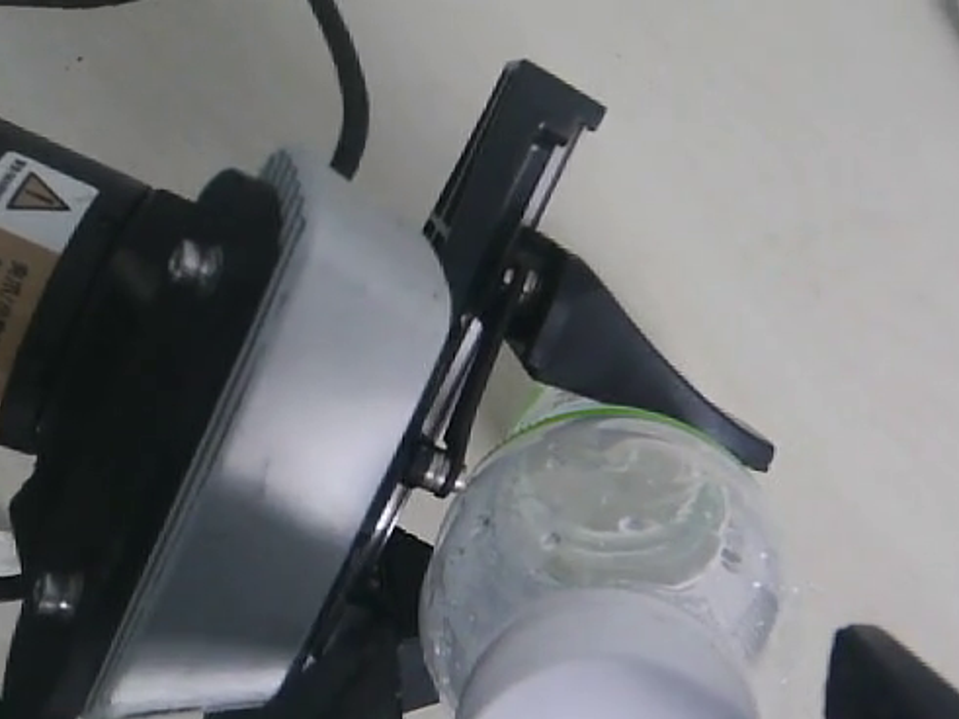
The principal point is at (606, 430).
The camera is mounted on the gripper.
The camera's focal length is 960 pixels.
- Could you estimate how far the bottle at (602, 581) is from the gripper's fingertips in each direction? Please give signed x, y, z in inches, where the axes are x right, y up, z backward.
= (-0.1, 0.5, -0.6)
